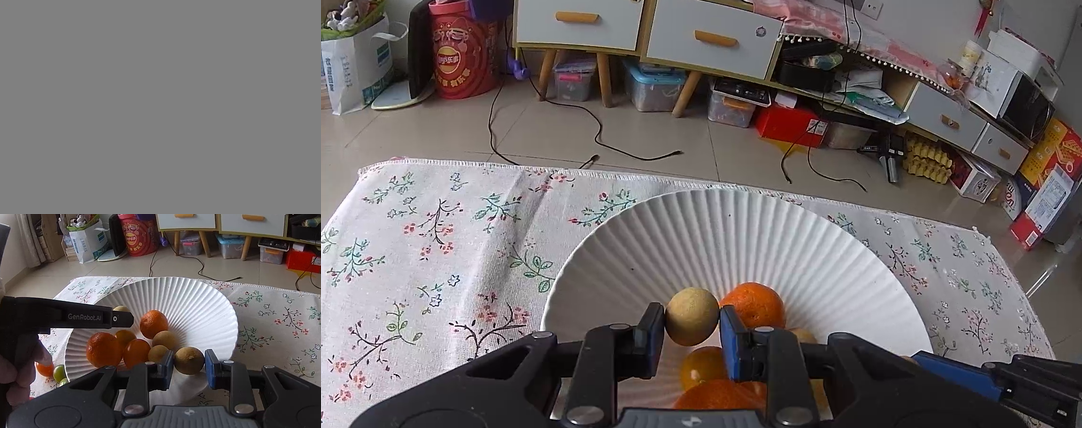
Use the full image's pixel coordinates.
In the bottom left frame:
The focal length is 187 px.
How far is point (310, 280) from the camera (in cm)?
87.6
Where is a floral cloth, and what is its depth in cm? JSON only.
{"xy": [302, 322], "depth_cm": 24.0}
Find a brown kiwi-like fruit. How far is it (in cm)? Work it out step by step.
Pixel: (189, 360)
Edge pixels: (189, 346), (189, 375)
Apparent size = 375 - 346 = 29 px
Actual size ≈ 2.1 cm
Distance from the camera = focal length * actual size / apparent size = 187 * 2.1 / 29 = 13.5 cm
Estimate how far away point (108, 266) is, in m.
1.273
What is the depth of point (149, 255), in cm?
128.6
